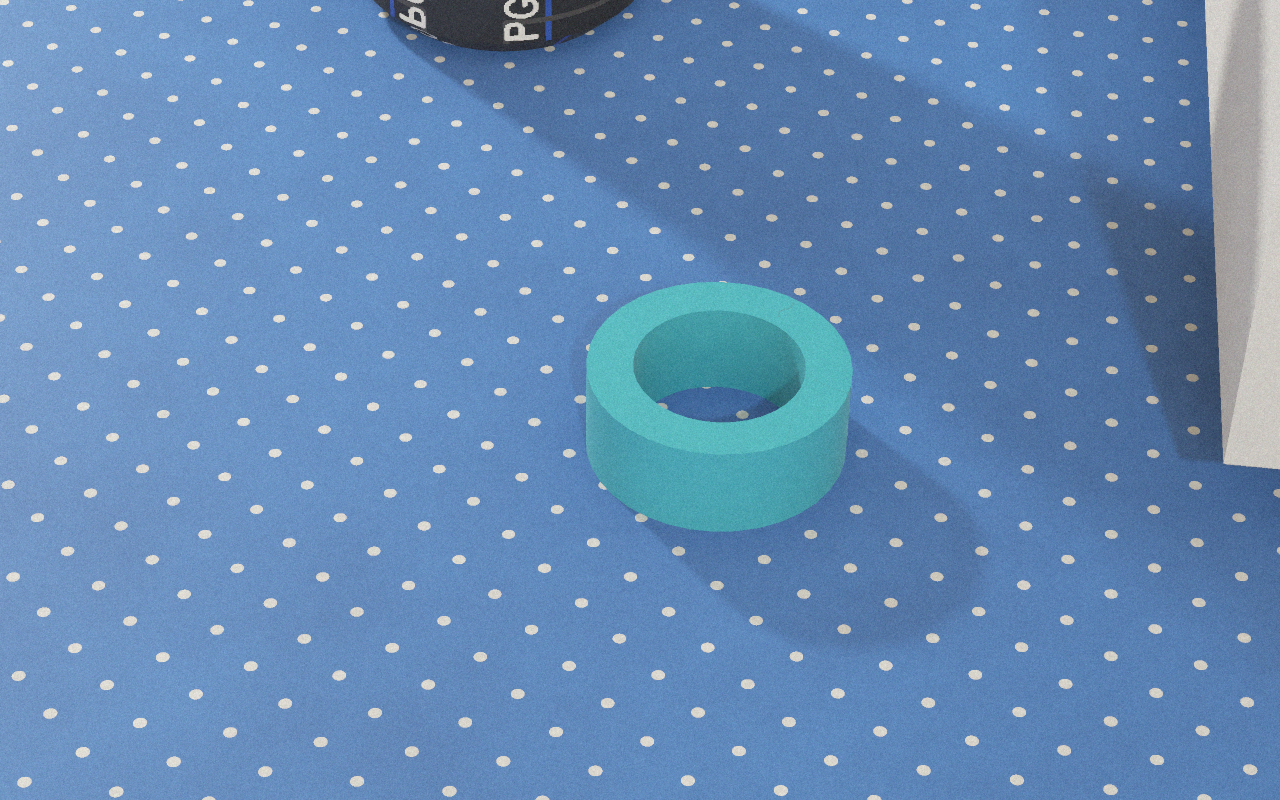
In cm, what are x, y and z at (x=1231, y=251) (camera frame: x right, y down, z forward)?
(10.9, -2.7, 53.8)

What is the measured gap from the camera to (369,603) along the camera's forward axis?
1.696 ft

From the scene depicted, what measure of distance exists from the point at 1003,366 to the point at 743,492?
0.234 feet

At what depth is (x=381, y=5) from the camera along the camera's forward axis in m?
0.649

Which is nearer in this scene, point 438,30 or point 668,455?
point 668,455

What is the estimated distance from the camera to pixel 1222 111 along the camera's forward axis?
576mm

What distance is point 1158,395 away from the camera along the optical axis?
563 millimetres

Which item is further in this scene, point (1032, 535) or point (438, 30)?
point (438, 30)

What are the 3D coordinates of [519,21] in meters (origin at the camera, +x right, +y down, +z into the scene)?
(-0.026, -0.083, 0.636)

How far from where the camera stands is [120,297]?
1.905 feet

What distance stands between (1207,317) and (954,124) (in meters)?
0.079

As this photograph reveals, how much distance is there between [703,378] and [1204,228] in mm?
117

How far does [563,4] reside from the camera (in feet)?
2.089

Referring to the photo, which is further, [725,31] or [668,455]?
[725,31]

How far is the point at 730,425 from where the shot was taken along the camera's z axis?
52.6 centimetres

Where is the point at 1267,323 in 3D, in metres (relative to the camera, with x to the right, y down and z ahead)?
(0.107, -0.013, 0.498)

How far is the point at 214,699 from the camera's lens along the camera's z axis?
0.499m

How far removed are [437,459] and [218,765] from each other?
0.274ft

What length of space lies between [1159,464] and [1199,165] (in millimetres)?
97

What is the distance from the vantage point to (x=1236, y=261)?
0.529 meters

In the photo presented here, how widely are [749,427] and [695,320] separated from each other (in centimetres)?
3.4
